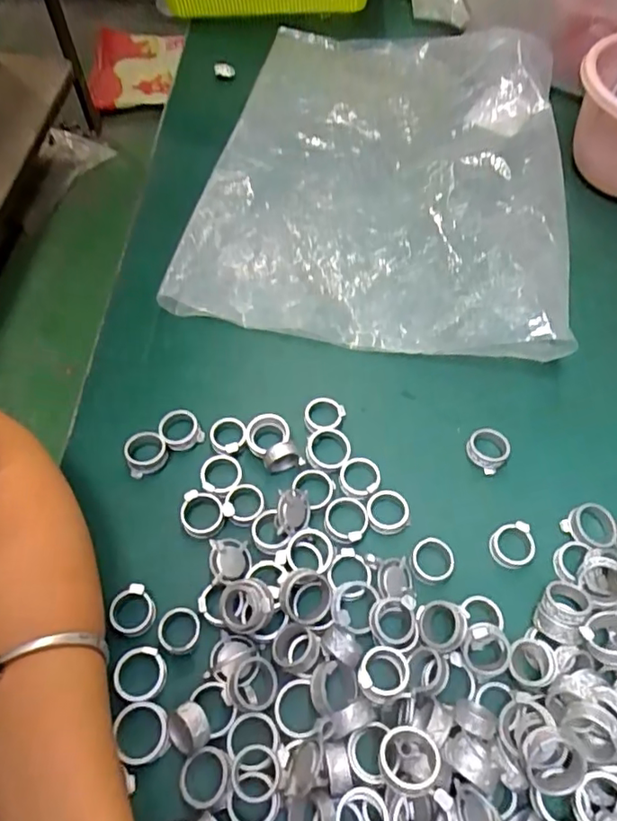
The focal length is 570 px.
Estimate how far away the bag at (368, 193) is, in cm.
48.5
